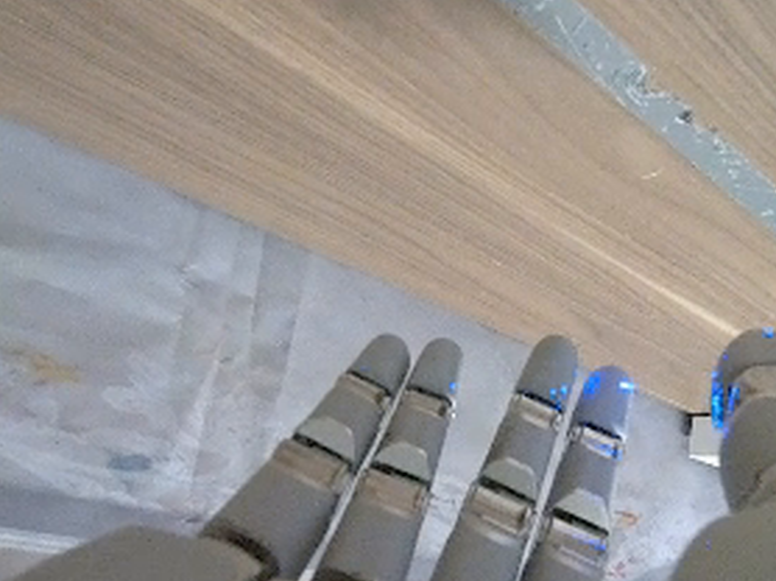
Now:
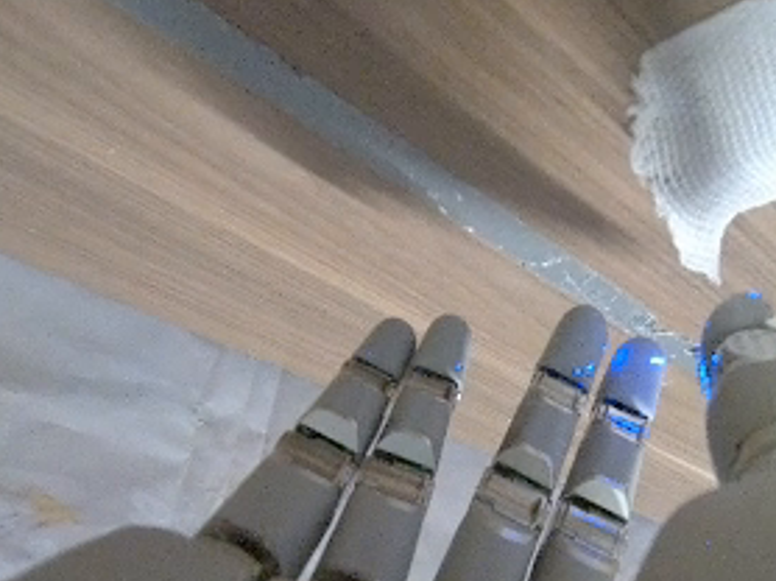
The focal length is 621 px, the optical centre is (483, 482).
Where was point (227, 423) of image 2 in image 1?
[216, 285]
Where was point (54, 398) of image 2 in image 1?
[38, 254]
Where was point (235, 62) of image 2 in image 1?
out of view
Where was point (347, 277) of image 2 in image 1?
[334, 70]
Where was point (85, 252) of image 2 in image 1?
[57, 81]
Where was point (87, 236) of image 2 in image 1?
[60, 53]
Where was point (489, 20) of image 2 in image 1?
out of view
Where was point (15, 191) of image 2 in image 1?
out of view
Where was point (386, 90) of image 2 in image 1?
out of view
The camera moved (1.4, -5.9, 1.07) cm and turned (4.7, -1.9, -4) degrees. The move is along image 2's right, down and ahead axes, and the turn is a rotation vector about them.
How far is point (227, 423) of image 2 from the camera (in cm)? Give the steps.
Match in image 1: (216, 285)
Lens distortion: small, but non-square pixels can throw off triangulation
Depth ≈ 39.5 cm
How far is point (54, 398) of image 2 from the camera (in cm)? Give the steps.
Match in image 1: (38, 254)
Lens distortion: small, but non-square pixels can throw off triangulation
Depth ≈ 34.2 cm
